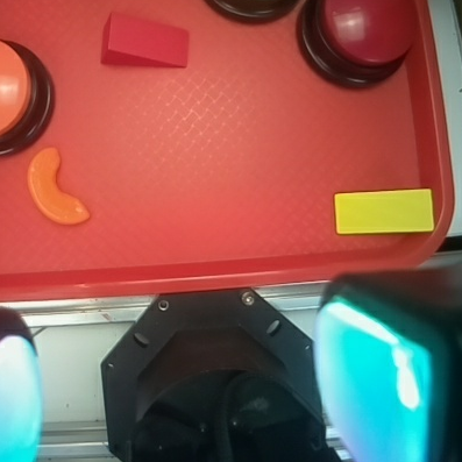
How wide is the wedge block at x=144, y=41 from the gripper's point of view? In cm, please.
Approx. 3.4cm.
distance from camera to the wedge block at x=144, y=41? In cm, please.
Approx. 27.2cm.
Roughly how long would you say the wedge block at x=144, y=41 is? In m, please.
Approx. 0.063m.
